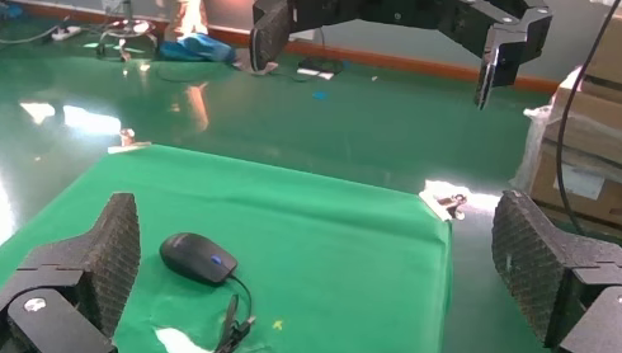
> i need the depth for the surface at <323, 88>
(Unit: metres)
3.08
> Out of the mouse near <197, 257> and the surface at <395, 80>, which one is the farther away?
surface at <395, 80>
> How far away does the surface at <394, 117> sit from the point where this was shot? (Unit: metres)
2.82
